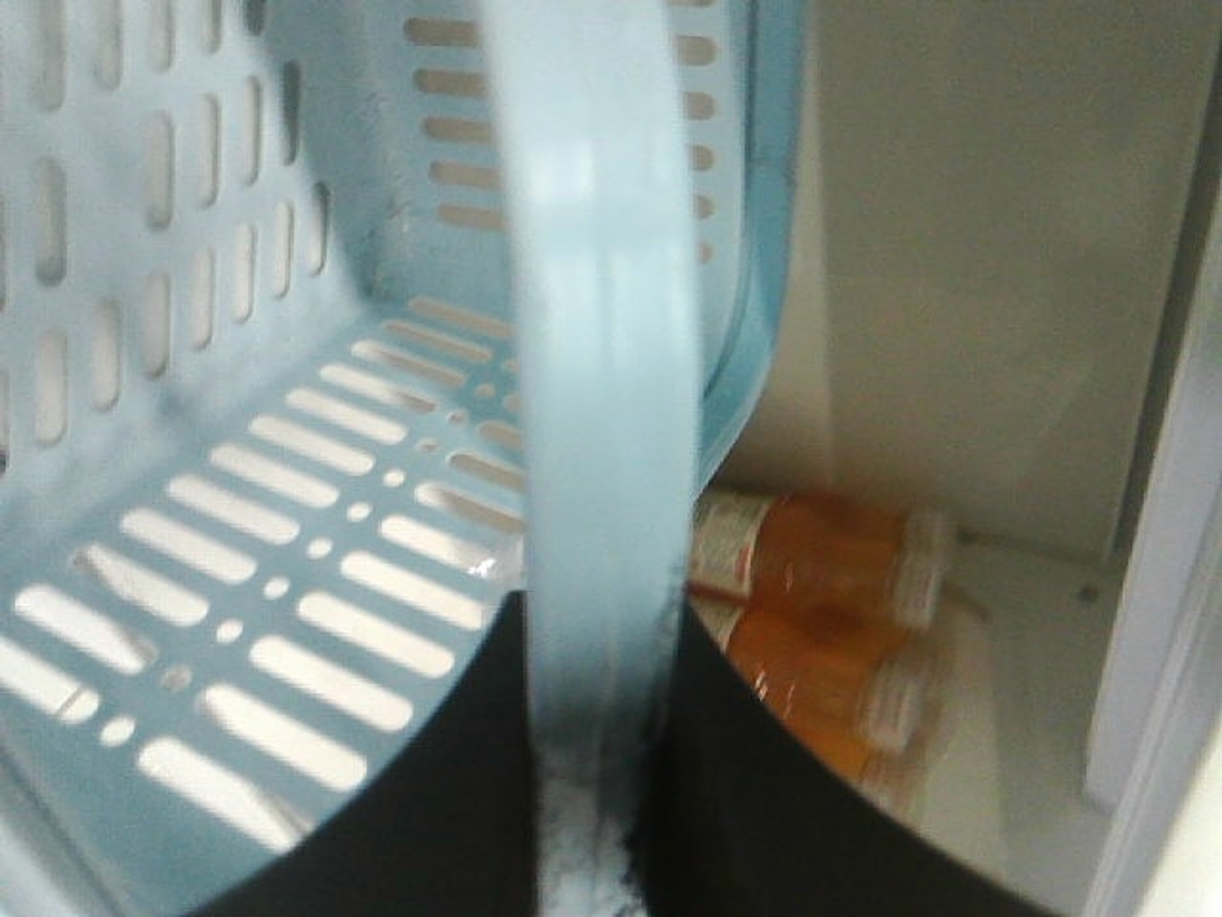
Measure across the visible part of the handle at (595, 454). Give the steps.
True size ~ 1.4 cm
Edges: (527, 459), (695, 447)
Size in pixels = sqrt((695 - 527)**2 + (459 - 447)**2) = 168 px
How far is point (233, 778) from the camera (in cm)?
22.7
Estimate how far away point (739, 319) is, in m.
0.306
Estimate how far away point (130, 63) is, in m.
0.253
